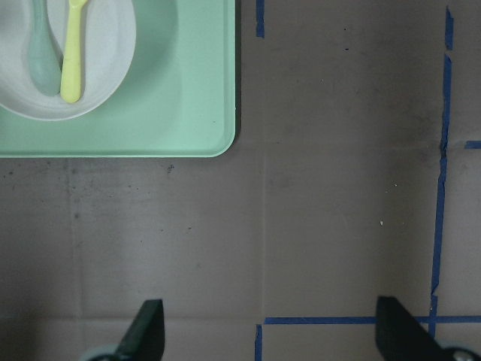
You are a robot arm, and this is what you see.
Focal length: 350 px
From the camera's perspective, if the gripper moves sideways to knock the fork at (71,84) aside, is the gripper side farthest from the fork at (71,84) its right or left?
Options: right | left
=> right
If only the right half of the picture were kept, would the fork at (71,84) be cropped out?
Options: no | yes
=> yes
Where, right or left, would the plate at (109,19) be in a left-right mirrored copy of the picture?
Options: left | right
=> right
